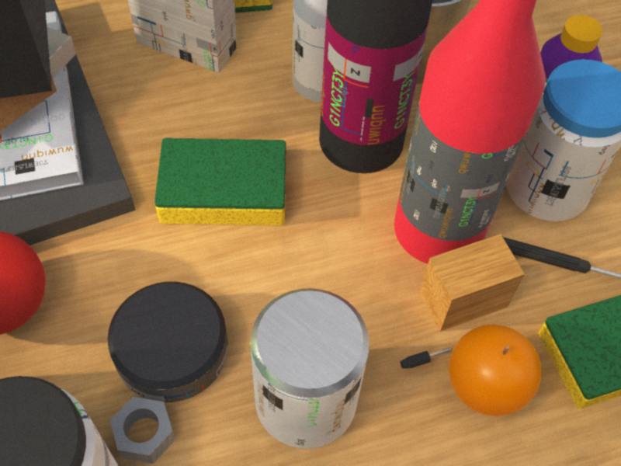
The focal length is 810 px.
Prompt: Depth estimate for point (454, 214), please. I need it in metres.
Response: 0.596 meters

Prompt: How far off is the plug located at (421, 358) from whoever took this picture? I need it in metres.
Response: 0.608 meters

Prompt: How much is the distance from the can located at (308, 366) to the plug located at (421, 358)? I need it in metres.
Response: 0.143 meters

Prompt: How far are the sponge located at (221, 182) and the block located at (470, 282) from each other? I need it in metres.
Response: 0.215 meters

Prompt: From the camera, how far is the sponge located at (221, 182)? I need it in metres.
Response: 0.661 meters

Prompt: By what amount is point (198, 351) deeper than the can located at (308, 366)? I need it in metres.
Response: 0.084 meters

